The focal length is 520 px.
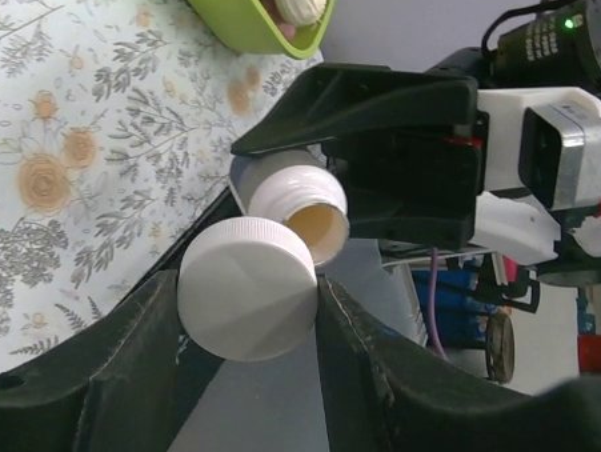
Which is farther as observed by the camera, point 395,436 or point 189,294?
point 189,294

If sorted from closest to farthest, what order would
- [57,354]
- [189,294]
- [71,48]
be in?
1. [57,354]
2. [189,294]
3. [71,48]

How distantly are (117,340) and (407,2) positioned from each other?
707mm

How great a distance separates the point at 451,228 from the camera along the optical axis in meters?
0.298

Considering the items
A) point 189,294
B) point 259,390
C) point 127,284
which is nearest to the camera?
point 189,294

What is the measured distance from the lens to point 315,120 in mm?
276

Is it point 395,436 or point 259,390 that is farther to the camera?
point 259,390

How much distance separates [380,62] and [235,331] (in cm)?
68.5

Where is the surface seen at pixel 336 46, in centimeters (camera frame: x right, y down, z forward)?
(5.2, -26.2, 76.7)

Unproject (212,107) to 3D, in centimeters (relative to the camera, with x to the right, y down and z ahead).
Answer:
(-8.7, -11.7, 51.1)

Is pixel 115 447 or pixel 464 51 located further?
pixel 464 51

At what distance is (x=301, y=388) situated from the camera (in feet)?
2.094

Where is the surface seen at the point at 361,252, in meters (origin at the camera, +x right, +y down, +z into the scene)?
(0.093, 0.041, 0.820)

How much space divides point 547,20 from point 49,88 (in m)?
0.321

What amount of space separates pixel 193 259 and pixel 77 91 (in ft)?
0.968

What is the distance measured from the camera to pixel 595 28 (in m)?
0.300

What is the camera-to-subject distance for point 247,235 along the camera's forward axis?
13.4cm

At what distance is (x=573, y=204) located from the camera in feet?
0.843

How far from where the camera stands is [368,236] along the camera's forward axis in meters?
0.310

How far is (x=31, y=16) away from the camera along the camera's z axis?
1.112ft

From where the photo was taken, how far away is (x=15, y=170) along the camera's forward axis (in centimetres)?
32.4

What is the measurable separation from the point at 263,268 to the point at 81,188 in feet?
0.923

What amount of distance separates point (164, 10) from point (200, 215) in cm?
18.9
